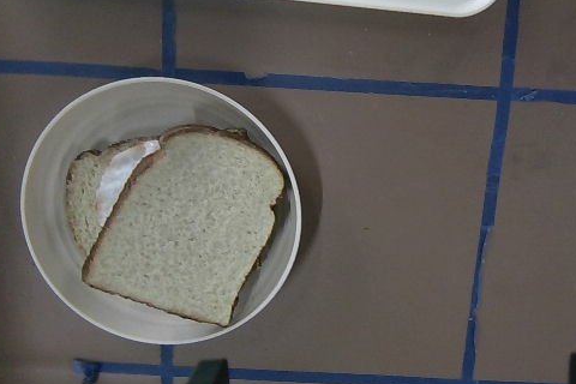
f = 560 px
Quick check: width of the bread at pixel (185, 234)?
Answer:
10.2 cm
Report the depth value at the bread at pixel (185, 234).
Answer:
39.0 cm
